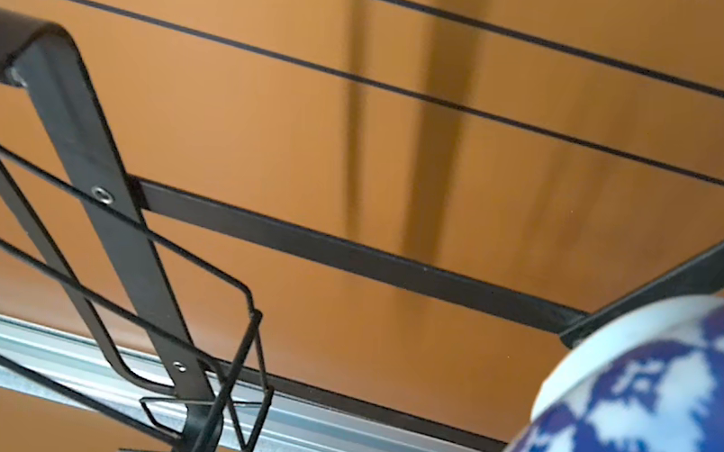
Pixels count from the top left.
The spot at 524,124 lies at roughly 25.9 centimetres from the camera.
The depth of the spot at 353,419 minus the depth of the spot at 95,11 comes out to 22.3 centimetres.
Comparing how far the spot at 312,402 and the spot at 64,20 are from the camera, the farther is the spot at 312,402.
The distance from the camera to the spot at 143,279 comes out to 20.4 centimetres.
A straight line from the spot at 524,124 to the spot at 64,20 would be 20.6 centimetres long.
